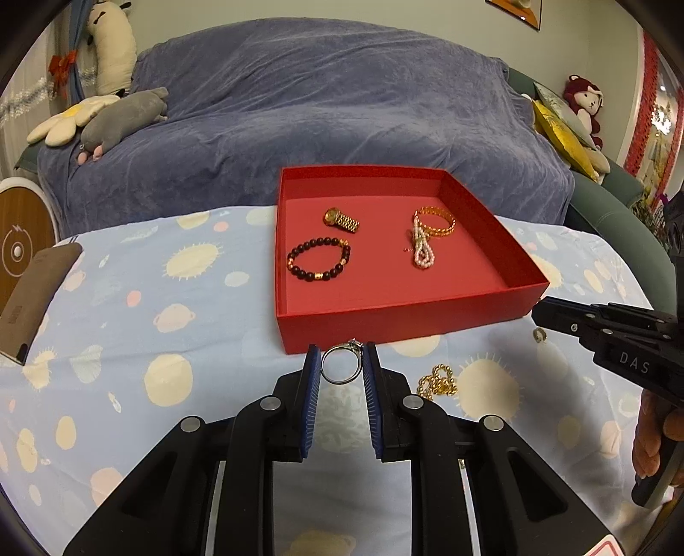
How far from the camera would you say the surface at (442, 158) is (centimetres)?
70.9

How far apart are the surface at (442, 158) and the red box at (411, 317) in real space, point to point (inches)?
28.3

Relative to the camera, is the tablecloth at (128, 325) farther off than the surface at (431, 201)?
no

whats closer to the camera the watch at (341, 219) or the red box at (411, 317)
red box

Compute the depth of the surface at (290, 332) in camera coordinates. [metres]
0.170

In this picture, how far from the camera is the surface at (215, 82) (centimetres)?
79.5

